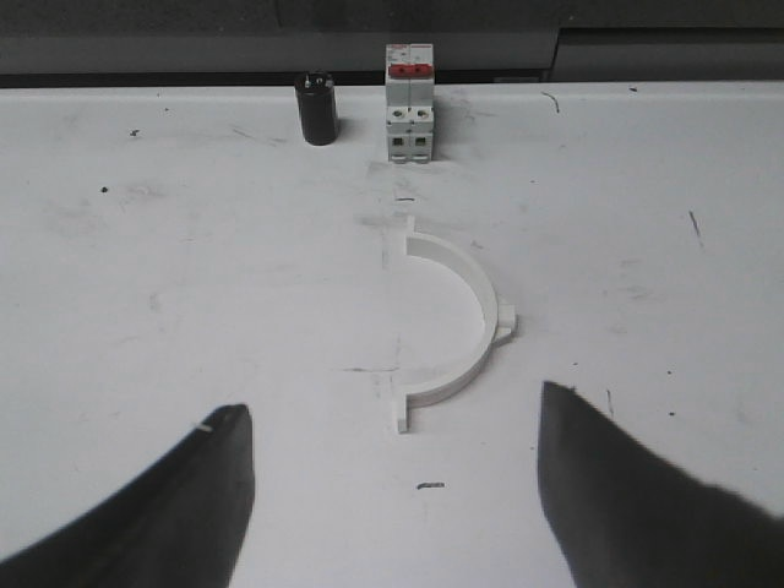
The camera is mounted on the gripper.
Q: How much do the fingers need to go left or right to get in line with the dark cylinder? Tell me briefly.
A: My estimate is 6.2 centimeters to the left.
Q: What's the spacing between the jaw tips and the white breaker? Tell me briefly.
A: That's about 37.6 centimeters.
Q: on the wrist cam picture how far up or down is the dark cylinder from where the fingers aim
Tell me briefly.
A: Just 4.7 centimeters up.
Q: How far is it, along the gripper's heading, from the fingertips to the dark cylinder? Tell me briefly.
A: 38.1 centimeters or so.
